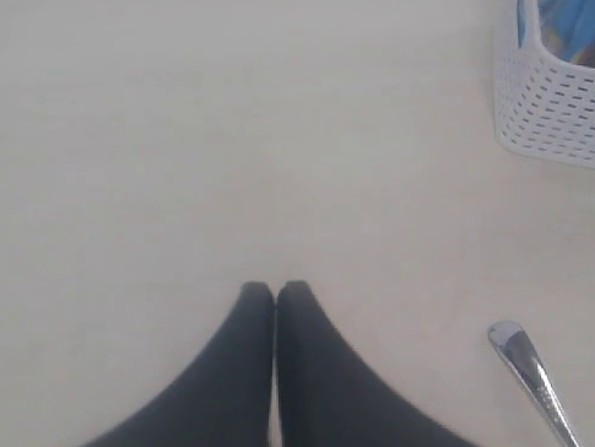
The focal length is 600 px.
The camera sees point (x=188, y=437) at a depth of 64mm.
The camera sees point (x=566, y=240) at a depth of 410mm.
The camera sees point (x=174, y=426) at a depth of 67mm.
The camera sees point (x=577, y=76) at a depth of 346mm.
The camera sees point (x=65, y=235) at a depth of 389mm.
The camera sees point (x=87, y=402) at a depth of 336mm.
